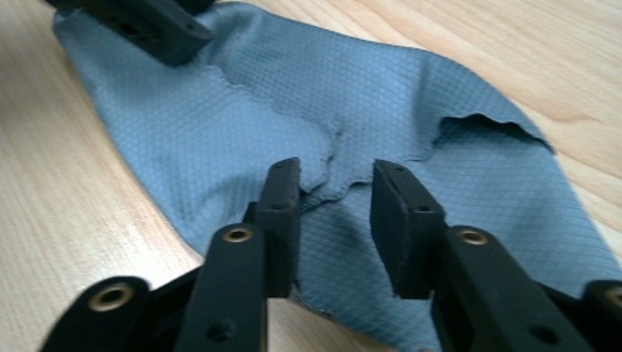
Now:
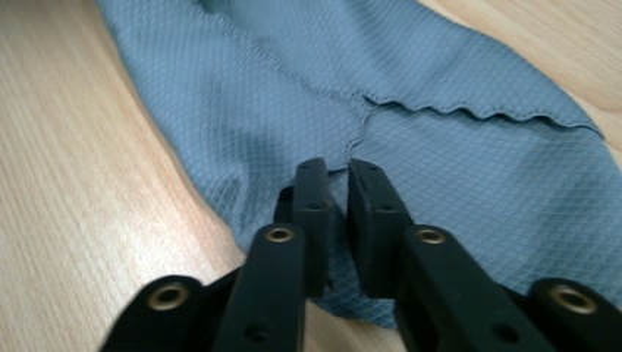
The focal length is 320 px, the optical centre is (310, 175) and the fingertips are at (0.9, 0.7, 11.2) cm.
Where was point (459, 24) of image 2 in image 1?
[414, 47]
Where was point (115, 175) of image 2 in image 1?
[93, 226]
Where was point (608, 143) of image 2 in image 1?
[561, 154]
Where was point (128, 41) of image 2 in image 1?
[104, 96]
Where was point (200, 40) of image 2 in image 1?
[173, 86]
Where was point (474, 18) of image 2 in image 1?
[429, 42]
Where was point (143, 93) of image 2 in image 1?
[115, 138]
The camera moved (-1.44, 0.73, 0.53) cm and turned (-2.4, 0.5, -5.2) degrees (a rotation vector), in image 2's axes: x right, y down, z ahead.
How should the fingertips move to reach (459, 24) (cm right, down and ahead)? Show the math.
In image 1: (414, 47)
Lens distortion: small
With the camera's turn undone = (414, 47) rotated by (2.4, -0.5, 5.2) degrees = (425, 42)
Shift in x = 425 - 459 = -34 px
Pixels from centre = 425 - 310 = 115 px
Depth = (focal length × move right - pixels from centre × move ahead) / shift = (320 × (-1.44) - 115 × 0.53) / (-34) = (-460.8 - 60.95) / (-34) = -521.75 / (-34) = 15.3 cm
Right of the camera ≈ 7.3 cm
Down from the camera ≈ -7.4 cm
Offset = (right, down, depth) - fingertips = (7.3, -7.4, 15.3) - (0.9, 0.7, 11.2) = (6.4, -8.1, 4.1) cm
Would closing now pinch that exact spot? no
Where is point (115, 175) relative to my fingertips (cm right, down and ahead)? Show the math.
In image 1: (93, 226)
Lens distortion: small
With the camera's turn undone = (93, 226) rotated by (2.4, -0.5, 5.2) degrees = (87, 193)
Shift in x = 87 - 115 = -28 px
Pixels from centre = 87 - 310 = -223 px
Depth = (focal length × move right - pixels from centre × move ahead) / shift = (320 × (-1.44) - (-223) × 0.53) / (-28) = (-460.8 - (-118.19)) / (-28) = -342.61 / (-28) = 12.2 cm
Right of the camera = (x - centre x) × depth / focal length = (115 - 310) × 12.2 / 320 = -7.4 cm
Down from the camera = (y - centre y) × depth / focal length = (175 - 175) × 12.2 / 320 = 0.0 cm
Offset = (right, down, depth) - fingertips = (-7.4, 0.0, 12.2) - (0.9, 0.7, 11.2) = (-8.3, -0.7, 1.0) cm
Would closing now pinch that exact spot? no
